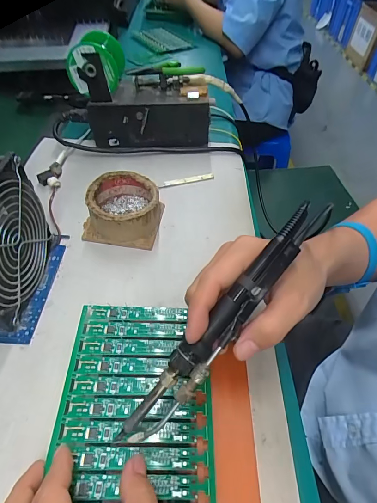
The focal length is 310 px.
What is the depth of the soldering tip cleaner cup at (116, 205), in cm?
38.1
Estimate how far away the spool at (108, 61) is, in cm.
44.1
